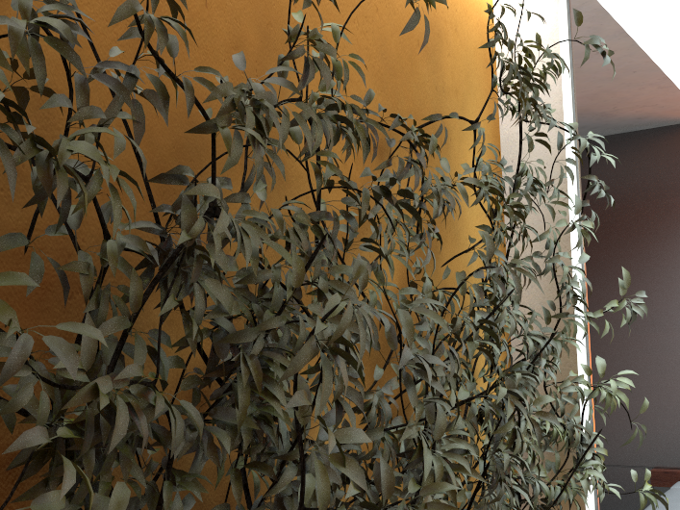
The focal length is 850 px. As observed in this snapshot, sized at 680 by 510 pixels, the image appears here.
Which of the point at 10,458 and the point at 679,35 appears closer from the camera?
the point at 10,458

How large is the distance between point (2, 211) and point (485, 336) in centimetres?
186

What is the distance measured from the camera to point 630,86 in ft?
16.4

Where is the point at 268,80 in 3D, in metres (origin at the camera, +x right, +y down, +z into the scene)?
(-0.12, -0.29, 1.45)

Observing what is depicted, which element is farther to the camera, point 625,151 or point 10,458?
point 625,151

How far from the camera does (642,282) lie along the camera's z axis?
19.8ft

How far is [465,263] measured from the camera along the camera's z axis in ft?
9.56

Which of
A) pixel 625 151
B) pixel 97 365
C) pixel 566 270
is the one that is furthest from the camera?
pixel 625 151

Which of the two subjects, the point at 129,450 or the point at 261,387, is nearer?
the point at 129,450

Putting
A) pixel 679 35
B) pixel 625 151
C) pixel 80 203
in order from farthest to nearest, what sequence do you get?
pixel 625 151
pixel 679 35
pixel 80 203

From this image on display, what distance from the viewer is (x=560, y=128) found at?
2.91 meters

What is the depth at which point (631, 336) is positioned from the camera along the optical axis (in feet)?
19.9

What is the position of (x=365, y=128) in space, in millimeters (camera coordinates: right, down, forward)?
(58, -279, 1901)

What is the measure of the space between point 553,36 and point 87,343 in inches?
100

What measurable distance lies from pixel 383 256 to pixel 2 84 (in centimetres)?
82

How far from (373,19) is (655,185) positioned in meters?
4.13

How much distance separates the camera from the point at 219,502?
1768mm

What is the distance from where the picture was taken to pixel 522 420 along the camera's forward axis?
262 centimetres

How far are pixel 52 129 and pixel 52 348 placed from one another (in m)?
0.68

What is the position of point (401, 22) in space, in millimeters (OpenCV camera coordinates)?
(190, -713, 2664)

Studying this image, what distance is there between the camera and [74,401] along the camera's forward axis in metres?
1.06

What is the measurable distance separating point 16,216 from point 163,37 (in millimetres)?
453

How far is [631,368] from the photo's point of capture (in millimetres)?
6050
